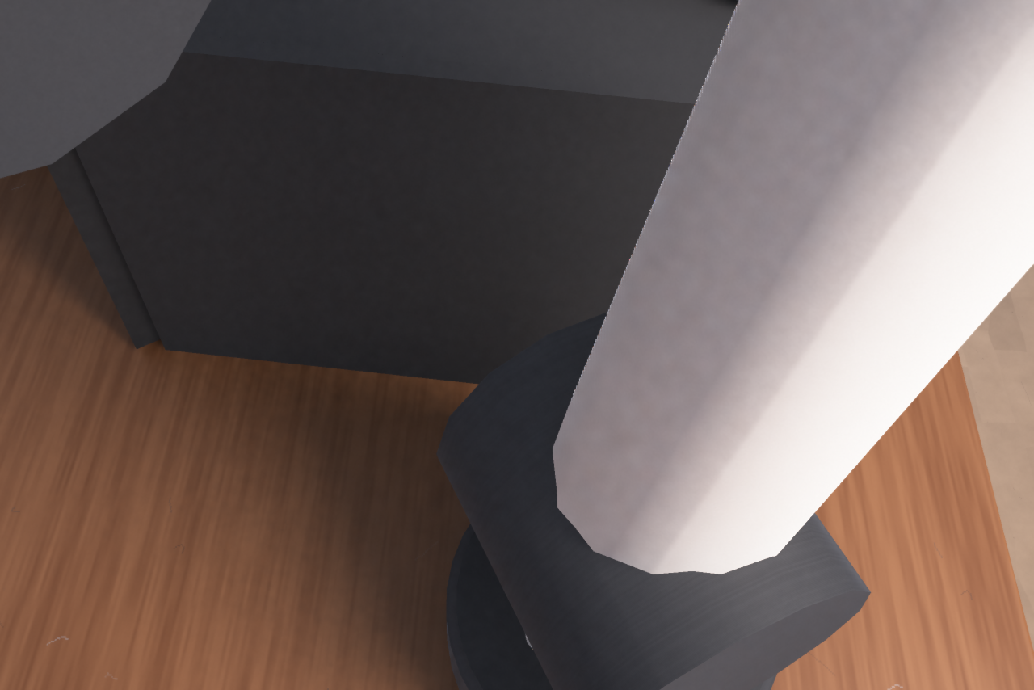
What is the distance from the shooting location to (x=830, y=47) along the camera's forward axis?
0.159 m

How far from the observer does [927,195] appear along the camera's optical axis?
16.4 centimetres

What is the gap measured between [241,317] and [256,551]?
0.105 m

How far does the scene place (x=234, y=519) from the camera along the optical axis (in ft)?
1.412

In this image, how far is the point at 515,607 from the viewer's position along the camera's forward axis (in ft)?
1.012

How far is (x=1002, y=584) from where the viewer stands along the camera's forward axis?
0.429 metres

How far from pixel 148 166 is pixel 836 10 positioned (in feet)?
0.945

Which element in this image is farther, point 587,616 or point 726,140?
point 587,616

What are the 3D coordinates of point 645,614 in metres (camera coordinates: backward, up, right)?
(-0.269, -0.073, 0.035)

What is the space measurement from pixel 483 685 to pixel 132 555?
0.166 metres

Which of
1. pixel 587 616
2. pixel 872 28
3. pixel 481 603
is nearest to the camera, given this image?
pixel 872 28

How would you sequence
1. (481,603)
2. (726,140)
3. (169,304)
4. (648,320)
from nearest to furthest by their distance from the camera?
(726,140) < (648,320) < (481,603) < (169,304)

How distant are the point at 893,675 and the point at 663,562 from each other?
7.66 inches

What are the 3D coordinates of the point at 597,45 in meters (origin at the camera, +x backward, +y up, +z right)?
(-0.337, 0.102, 0.027)

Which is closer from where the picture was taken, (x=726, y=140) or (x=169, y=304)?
(x=726, y=140)

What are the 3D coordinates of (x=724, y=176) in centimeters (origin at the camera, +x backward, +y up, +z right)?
(-18.9, 3.2, 4.0)

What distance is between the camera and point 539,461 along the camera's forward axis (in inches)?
11.67

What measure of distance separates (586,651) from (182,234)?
240 millimetres

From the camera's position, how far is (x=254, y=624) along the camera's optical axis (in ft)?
1.328

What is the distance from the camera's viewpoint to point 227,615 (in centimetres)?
40.7

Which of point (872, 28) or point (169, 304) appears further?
point (169, 304)

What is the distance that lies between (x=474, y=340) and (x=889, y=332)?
0.271m

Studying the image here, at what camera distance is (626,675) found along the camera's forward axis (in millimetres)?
268
